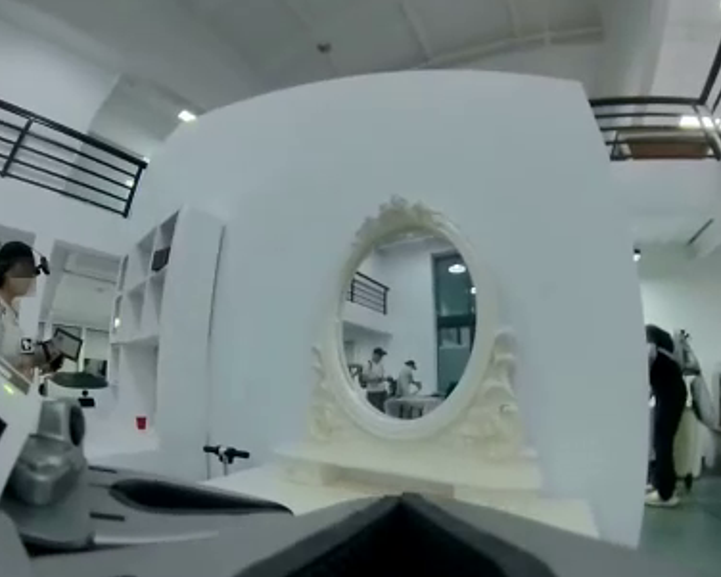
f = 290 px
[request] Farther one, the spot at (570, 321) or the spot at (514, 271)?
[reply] spot at (514, 271)
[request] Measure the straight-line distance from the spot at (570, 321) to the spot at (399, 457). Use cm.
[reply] 56.5
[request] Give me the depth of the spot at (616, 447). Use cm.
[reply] 44.6
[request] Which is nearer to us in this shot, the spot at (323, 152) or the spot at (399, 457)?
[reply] spot at (399, 457)
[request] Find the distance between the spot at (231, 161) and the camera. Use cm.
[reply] 163.4
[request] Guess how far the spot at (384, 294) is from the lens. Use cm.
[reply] 92.5
